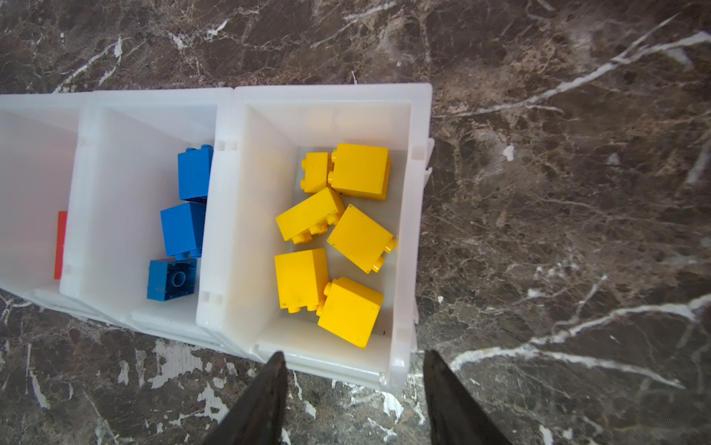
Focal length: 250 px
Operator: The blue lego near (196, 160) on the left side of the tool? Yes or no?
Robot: yes
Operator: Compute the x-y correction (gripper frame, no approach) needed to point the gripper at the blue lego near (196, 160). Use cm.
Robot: 13.2 to the left, 3.6 up
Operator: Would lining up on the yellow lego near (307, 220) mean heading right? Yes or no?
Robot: no
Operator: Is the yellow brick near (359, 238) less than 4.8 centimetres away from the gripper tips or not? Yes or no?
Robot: no
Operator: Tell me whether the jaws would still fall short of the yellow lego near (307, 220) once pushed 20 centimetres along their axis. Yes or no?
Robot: no
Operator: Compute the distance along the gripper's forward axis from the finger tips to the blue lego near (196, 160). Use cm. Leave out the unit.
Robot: 15.3
